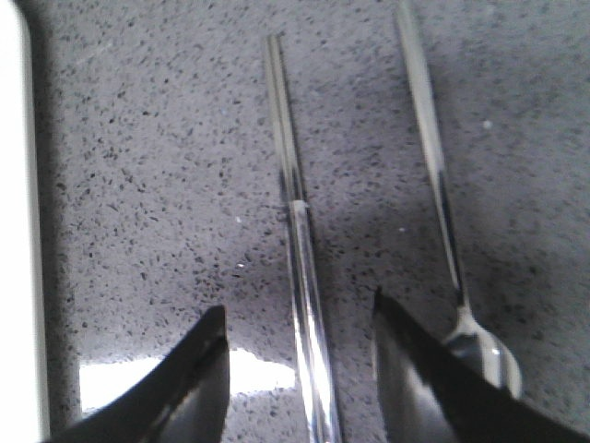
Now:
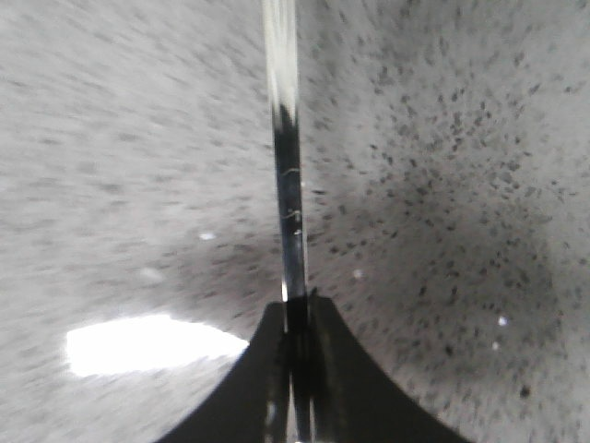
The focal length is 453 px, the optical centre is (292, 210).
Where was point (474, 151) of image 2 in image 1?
[551, 118]
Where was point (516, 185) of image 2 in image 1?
[582, 144]
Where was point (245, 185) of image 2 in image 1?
[380, 135]
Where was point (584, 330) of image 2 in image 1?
out of view
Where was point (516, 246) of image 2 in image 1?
[583, 188]
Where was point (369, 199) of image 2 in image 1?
[473, 149]
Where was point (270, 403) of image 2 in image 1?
on the gripper
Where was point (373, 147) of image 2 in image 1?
[477, 111]
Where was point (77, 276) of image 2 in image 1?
[249, 198]
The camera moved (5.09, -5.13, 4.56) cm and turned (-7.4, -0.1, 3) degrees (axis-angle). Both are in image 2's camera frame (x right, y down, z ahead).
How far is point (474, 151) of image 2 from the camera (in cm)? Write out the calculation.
Same point in image 1: (551, 118)
Lens distortion: small
With the camera's turn undone = (551, 118) rotated by (7.4, 0.1, -3) degrees = (555, 41)
Disparity in y = 41 - 151 = -110 px
Pixels from centre = 41 - 210 = -169 px
Depth = (focal length × move down - pixels from centre × move ahead) / disparity = (453 × (-5.13) - (-169) × 4.56) / (-110) = (-2323.89 - (-770.64)) / (-110) = -1553.25 / (-110) = 14.1 cm
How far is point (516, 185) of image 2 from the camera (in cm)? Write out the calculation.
Same point in image 1: (582, 144)
Lens distortion: small
With the camera's turn undone = (582, 144) rotated by (7.4, 0.1, -3) degrees = (586, 67)
Disparity in y = 67 - 185 = -118 px
Pixels from centre = 67 - 210 = -143 px
Depth = (focal length × move down - pixels from centre × move ahead) / disparity = (453 × (-5.13) - (-143) × 4.56) / (-118) = (-2323.89 - (-652.08)) / (-118) = -1671.81 / (-118) = 14.2 cm
